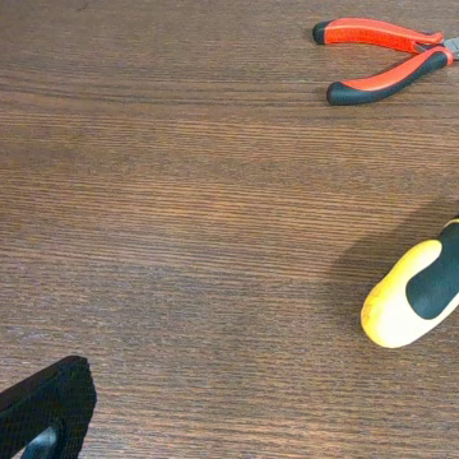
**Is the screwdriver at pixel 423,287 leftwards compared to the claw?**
no

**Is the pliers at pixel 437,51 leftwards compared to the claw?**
no

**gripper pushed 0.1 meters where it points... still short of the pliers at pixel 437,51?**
yes

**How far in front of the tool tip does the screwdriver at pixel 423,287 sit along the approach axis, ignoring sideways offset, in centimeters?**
6.6 centimeters forward.

